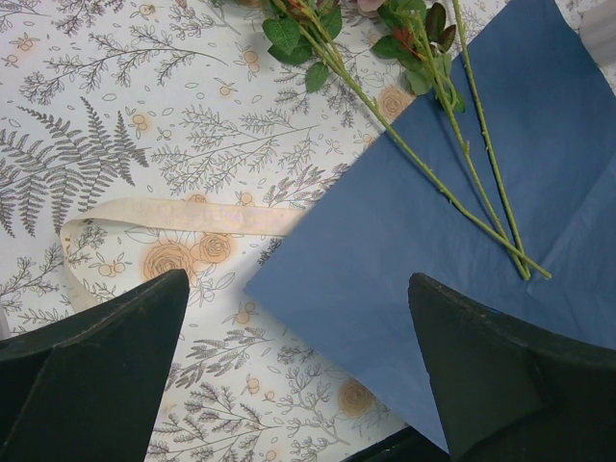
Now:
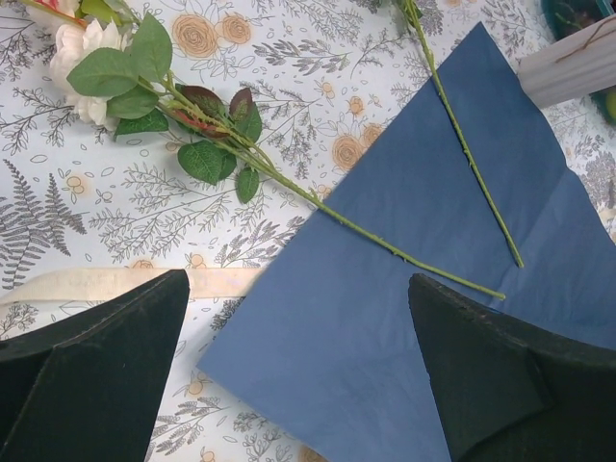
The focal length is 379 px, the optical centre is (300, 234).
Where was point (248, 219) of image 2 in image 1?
[295, 163]
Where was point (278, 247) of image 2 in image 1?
[323, 192]
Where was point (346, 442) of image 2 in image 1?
[385, 377]
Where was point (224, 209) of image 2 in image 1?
[273, 152]
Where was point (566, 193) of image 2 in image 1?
out of view
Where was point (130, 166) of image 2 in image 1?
[187, 107]
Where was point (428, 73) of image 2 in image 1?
[479, 27]
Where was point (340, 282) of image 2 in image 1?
[383, 230]
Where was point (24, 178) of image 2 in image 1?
[97, 114]
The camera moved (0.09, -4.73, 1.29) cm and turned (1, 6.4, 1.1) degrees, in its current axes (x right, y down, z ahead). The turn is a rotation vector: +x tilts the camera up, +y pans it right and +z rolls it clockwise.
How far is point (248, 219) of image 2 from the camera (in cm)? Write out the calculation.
Same point in image 1: (295, 163)
Lens distortion: small
Without the rotation = (295, 163) rotated by (-1, -6.4, -1.1) degrees = (251, 170)
Disparity in y = 170 − 219 = -49 px
Pixels from centre = 170 − 234 = -64 px
Depth = (focal length × move down − pixels from centre × move ahead) / disparity = (379 × (-4.73) − (-64) × 1.29) / (-49) = (-1792.67 − (-82.56)) / (-49) = -1710.11 / (-49) = 34.9 cm
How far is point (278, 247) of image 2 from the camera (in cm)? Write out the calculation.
Same point in image 1: (323, 192)
Lens distortion: small
Without the rotation = (323, 192) rotated by (-1, -6.4, -1.1) degrees = (280, 199)
Disparity in y = 199 − 247 = -48 px
Pixels from centre = 199 − 234 = -35 px
Depth = (focal length × move down − pixels from centre × move ahead) / disparity = (379 × (-4.73) − (-35) × 1.29) / (-48) = (-1792.67 − (-45.15)) / (-48) = -1747.52 / (-48) = 36.4 cm
